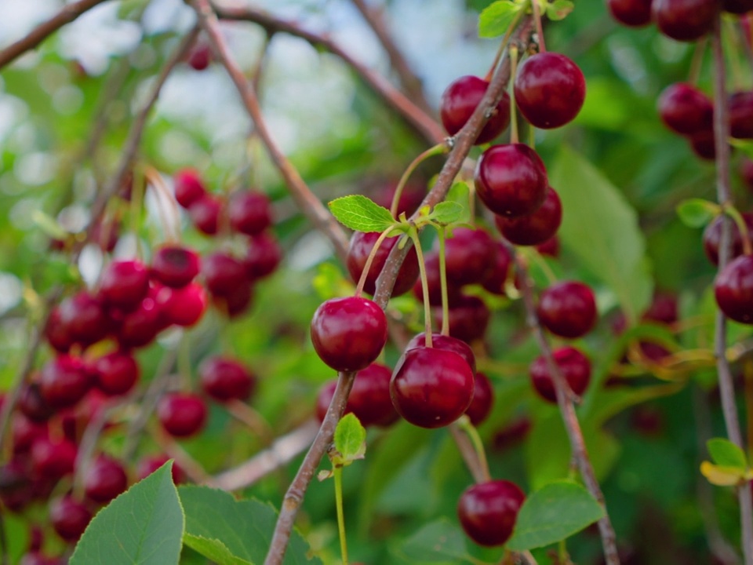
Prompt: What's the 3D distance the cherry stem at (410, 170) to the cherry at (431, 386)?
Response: 5.8 cm

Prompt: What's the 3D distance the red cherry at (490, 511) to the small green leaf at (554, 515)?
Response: 1.9 cm

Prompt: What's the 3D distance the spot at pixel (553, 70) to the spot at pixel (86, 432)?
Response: 28.2 cm

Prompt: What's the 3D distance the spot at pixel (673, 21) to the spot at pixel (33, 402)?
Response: 25.3 cm

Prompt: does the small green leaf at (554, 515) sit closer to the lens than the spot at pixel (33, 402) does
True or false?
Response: true

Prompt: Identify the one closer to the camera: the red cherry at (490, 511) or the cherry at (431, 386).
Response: the cherry

